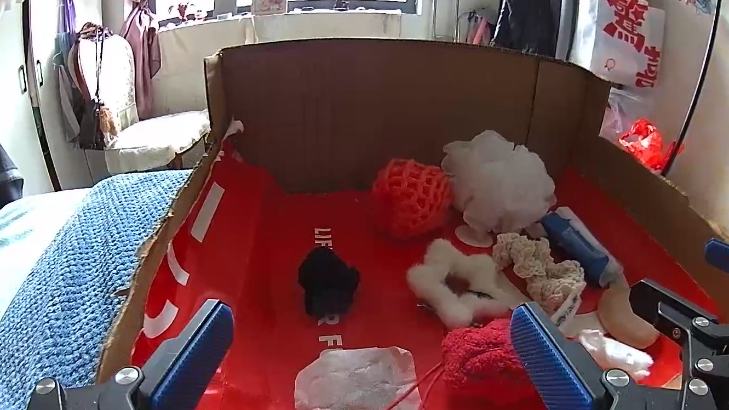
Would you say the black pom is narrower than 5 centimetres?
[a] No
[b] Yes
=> [b]
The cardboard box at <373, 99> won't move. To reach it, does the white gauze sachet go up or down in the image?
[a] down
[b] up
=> [b]
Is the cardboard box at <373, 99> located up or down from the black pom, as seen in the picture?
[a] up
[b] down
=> [a]
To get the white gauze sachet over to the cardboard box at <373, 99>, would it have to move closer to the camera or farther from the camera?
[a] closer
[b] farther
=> [b]
